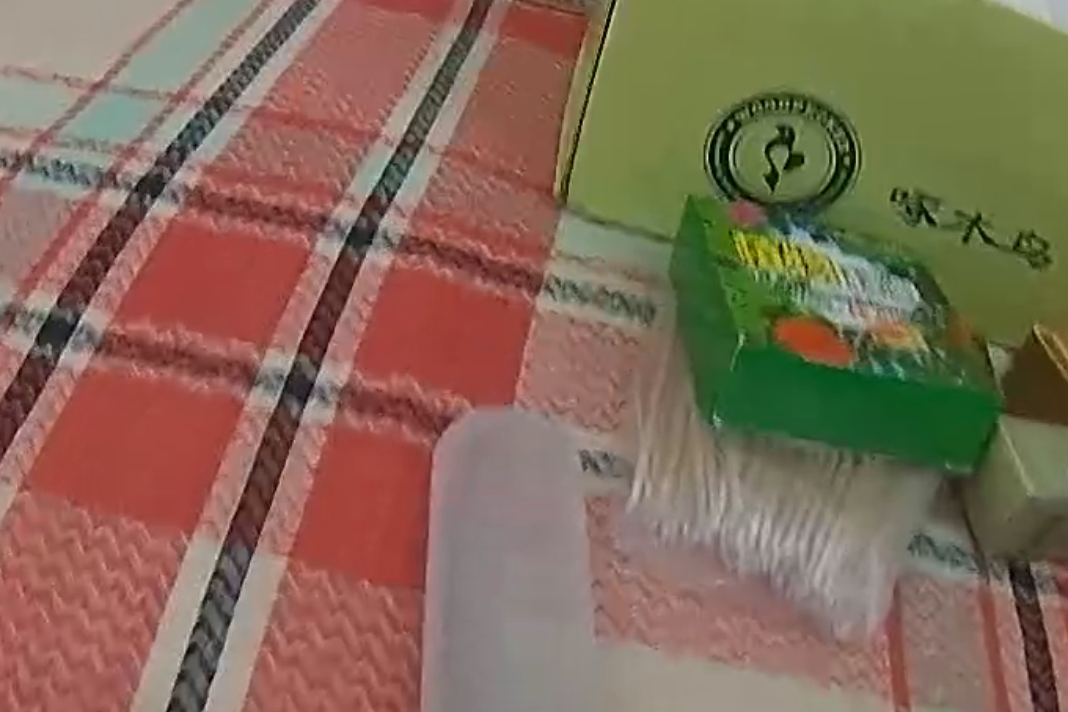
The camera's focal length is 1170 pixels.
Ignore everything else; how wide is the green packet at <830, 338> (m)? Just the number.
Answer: 0.067
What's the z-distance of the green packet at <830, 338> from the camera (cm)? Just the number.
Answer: 21.8
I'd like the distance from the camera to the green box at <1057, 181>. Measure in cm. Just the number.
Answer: 24.3
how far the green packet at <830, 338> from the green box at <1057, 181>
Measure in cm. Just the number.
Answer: 8.2
